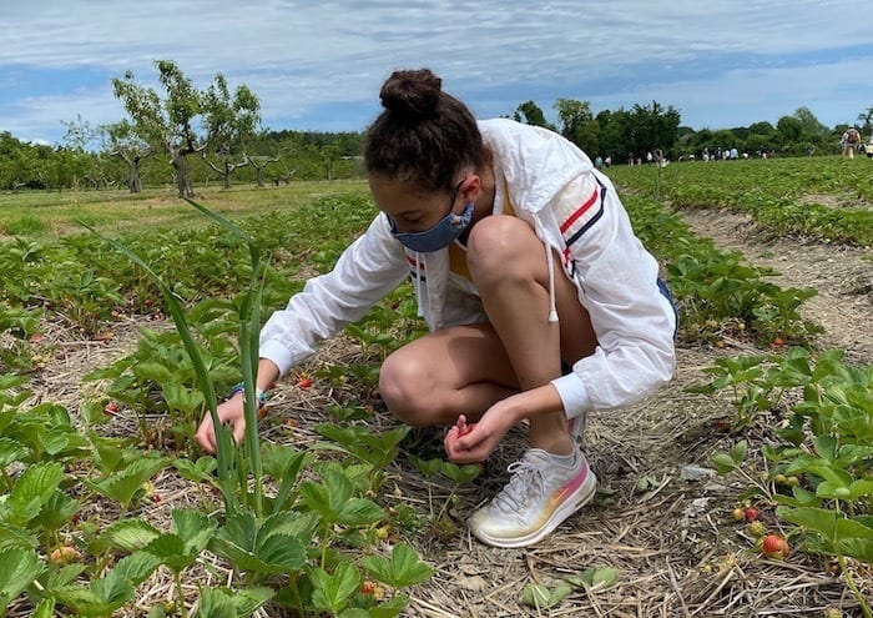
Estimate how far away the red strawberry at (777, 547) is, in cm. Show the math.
Opposite edges: (761, 546), (789, 546)
Real size ≈ 6.1 cm
Apparent size = 789 - 761 = 28 px
Focal length ≈ 820 px
Depth = focal length * real size / apparent size = 820 * 6.1 / 28 = 178.6 cm
